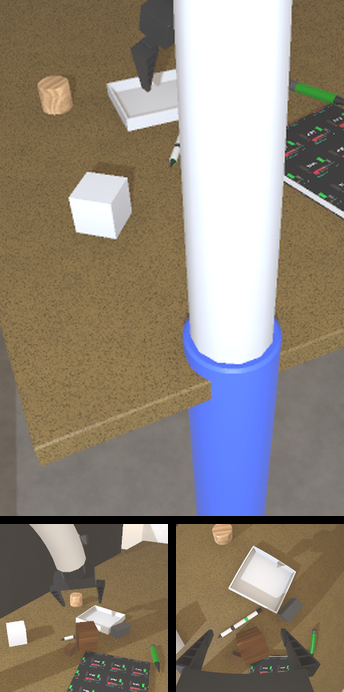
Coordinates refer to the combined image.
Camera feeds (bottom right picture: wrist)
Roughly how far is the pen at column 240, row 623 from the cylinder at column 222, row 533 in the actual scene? Best guess: 8.0 in.
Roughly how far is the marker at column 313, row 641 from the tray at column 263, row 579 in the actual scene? Best guess: 8.9 in.
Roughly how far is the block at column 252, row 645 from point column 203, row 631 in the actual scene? Best guess: 5.0 in.
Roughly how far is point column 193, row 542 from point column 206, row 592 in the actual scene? Best guess: 5.5 in.
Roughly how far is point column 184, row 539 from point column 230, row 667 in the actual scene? Best guess: 14.1 in.
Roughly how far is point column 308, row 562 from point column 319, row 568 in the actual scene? Best guess: 1.9 in.
